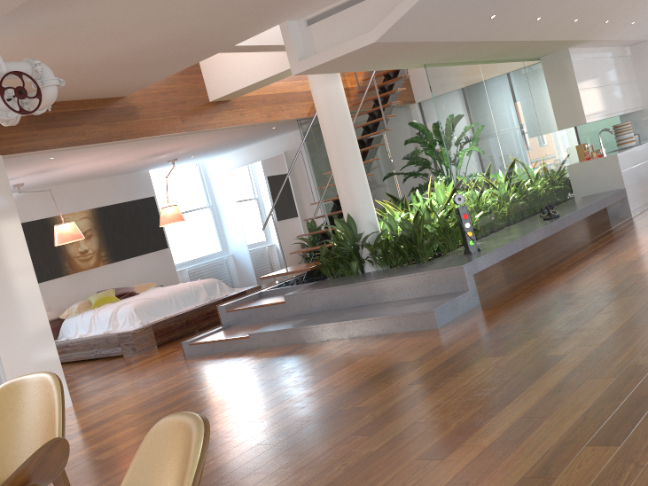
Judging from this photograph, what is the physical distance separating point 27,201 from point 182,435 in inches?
379

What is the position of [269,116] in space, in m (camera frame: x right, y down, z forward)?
(-0.67, -1.53, 9.53)

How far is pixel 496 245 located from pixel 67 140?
4.13 meters

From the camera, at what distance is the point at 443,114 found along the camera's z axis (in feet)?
26.5

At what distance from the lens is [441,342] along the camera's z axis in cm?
558

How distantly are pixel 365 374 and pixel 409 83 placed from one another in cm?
769

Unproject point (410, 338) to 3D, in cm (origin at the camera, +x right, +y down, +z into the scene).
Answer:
(67, 73, 602)

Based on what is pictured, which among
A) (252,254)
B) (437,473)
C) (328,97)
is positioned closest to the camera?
(437,473)

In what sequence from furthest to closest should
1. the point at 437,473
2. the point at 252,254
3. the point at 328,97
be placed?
1. the point at 252,254
2. the point at 328,97
3. the point at 437,473

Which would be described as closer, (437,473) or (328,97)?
(437,473)

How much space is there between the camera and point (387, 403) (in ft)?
14.5

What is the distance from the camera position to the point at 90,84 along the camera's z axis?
7.02 meters

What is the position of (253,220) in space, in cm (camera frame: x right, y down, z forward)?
(-118, -38, 1315)

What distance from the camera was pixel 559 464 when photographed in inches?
117

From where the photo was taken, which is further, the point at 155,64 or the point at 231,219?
the point at 231,219

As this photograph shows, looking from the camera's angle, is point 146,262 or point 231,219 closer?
point 146,262

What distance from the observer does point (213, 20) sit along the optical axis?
233 inches

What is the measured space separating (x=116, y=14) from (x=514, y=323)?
3435 mm

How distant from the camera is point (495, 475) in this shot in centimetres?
303

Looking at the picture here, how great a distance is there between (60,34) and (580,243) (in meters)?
5.90

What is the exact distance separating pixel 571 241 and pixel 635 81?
4120 mm

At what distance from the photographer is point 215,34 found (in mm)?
6348

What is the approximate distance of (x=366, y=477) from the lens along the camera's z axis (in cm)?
338
